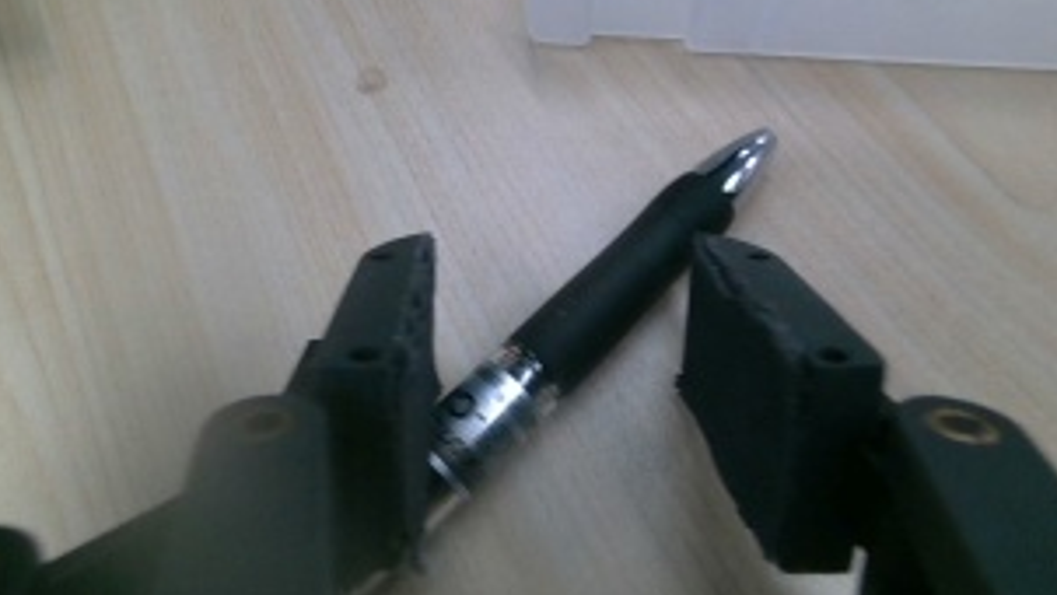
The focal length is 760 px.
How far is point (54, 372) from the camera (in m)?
0.120
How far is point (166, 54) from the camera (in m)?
0.152
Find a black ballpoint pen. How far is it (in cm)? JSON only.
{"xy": [596, 306], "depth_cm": 10.7}
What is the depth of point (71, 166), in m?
0.140
